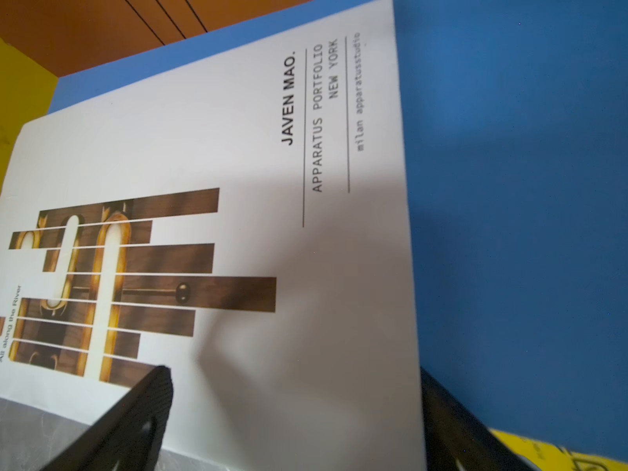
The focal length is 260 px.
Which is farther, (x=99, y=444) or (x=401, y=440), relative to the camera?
(x=401, y=440)

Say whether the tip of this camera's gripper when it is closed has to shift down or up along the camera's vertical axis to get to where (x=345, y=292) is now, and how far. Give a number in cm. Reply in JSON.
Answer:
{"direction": "up", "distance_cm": 2.9}

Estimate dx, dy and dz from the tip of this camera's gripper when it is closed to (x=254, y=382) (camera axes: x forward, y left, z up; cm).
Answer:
(0.2, 1.1, -0.3)

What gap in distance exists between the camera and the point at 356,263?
0.097 meters

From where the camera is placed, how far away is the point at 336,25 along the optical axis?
12.0 centimetres

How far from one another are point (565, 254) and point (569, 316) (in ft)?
0.065

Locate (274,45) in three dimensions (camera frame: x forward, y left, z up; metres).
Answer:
(0.128, 0.020, 0.089)

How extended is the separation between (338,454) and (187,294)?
3.10 inches

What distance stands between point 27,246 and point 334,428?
20.5 cm

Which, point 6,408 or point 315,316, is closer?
point 315,316

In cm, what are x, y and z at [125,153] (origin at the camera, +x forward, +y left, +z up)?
(14.1, 11.0, 4.5)

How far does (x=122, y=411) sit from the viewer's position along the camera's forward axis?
6.7 centimetres

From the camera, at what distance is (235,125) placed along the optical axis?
0.123 metres

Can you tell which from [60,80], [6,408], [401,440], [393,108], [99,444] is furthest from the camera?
[6,408]

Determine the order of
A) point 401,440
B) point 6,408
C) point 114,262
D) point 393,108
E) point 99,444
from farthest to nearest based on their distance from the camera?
point 6,408, point 114,262, point 393,108, point 401,440, point 99,444

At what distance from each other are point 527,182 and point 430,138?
0.039 meters

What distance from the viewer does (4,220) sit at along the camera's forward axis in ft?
0.534

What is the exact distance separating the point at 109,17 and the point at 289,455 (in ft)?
1.508

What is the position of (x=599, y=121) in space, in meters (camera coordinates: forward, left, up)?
(0.109, -0.105, 0.040)

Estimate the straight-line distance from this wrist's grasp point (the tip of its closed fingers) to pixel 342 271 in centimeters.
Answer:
4.2

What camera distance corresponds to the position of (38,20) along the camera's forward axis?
0.996ft

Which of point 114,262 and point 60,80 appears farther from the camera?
point 60,80

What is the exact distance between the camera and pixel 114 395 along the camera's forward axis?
110mm

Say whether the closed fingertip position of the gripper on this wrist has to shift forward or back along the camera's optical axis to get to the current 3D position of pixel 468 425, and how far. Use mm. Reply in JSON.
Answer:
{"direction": "back", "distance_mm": 25}

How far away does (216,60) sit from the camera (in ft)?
0.449

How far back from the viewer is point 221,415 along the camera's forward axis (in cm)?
9.7

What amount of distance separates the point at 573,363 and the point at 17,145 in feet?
1.118
